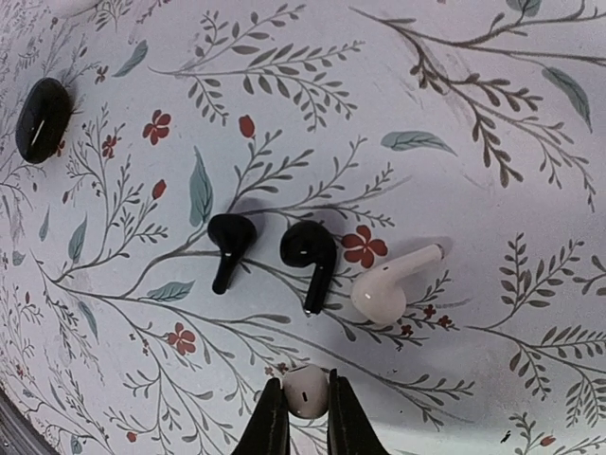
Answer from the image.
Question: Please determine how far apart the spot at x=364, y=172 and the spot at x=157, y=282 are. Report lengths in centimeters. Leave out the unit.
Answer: 9.9

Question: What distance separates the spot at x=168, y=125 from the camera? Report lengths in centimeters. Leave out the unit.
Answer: 13.1

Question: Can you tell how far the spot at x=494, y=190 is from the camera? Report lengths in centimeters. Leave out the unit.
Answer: 9.2

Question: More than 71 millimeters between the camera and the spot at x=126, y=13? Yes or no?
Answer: Yes.

